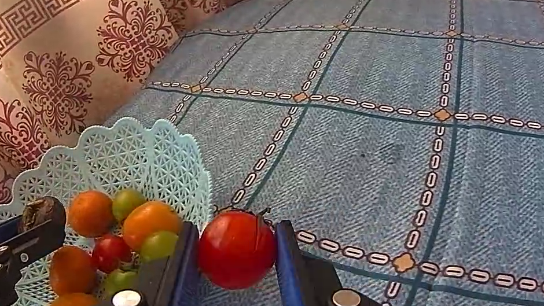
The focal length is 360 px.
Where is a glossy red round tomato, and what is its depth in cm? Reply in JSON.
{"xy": [237, 250], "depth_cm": 11.0}
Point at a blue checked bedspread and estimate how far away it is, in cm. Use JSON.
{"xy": [499, 174], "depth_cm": 19.1}
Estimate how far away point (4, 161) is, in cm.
35.0
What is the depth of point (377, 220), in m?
0.21
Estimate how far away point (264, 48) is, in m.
0.41
